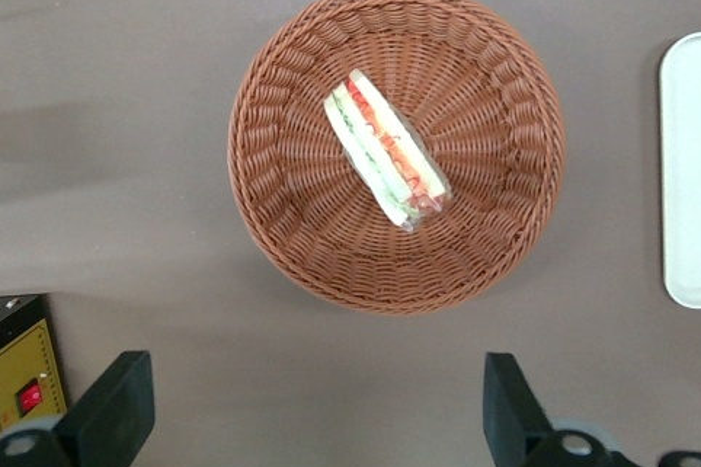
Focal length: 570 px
Q1. Hey, is the basket at (453, 67) within 38 inches of your fingertips right now? Answer in JSON.
A1. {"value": true}

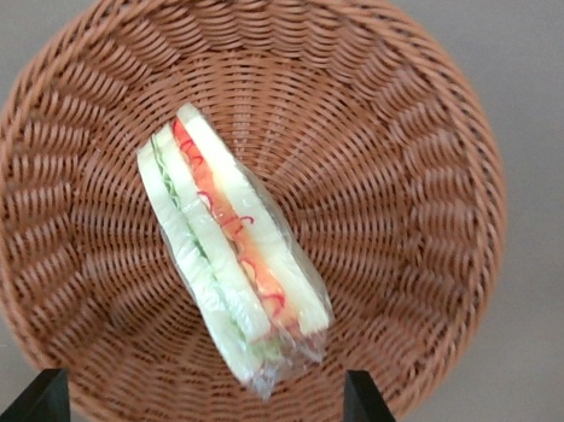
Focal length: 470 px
Q2. Hey, is the basket at (331, 94) within 3 inches of your fingertips right now? Answer in JSON.
A2. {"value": false}

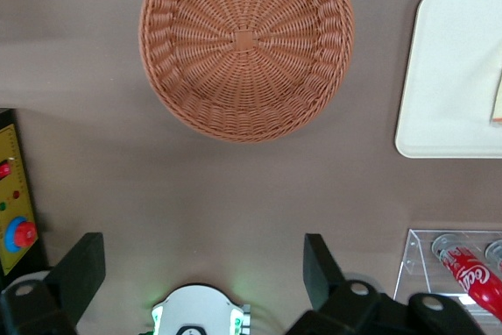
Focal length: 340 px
Q3. Hey, is the basket at (248, 28) within 34 inches of your fingertips right now? Answer in JSON.
A3. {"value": true}

